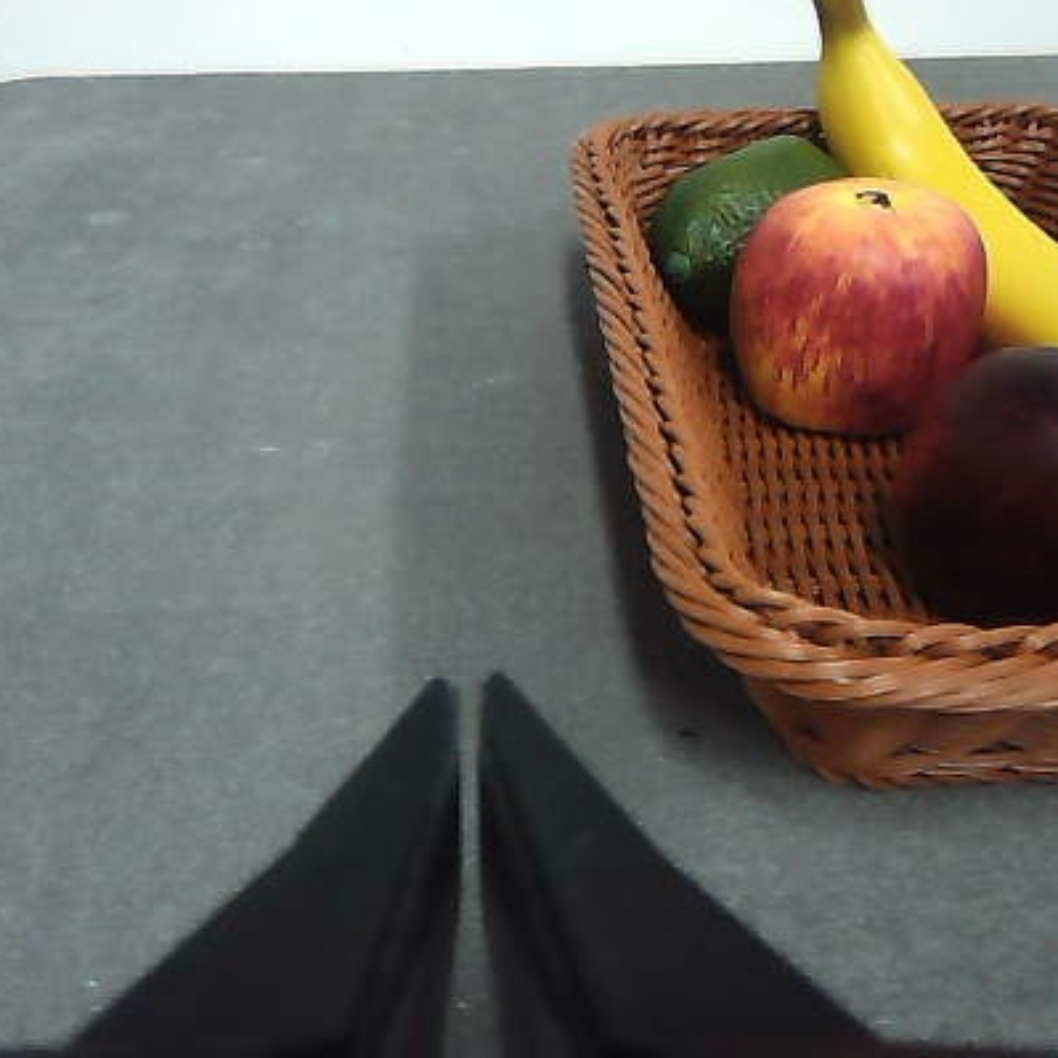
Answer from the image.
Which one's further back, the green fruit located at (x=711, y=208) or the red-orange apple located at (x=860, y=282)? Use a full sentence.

Checking the green fruit located at (x=711, y=208) against the red-orange apple located at (x=860, y=282), the farther from the camera turns out to be the green fruit.

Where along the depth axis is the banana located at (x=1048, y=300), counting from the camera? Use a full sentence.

The banana located at (x=1048, y=300) lies at roughly 13.7 inches from the camera.

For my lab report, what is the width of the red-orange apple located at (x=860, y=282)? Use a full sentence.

Measured across, the red-orange apple located at (x=860, y=282) comes to 2.6 inches.

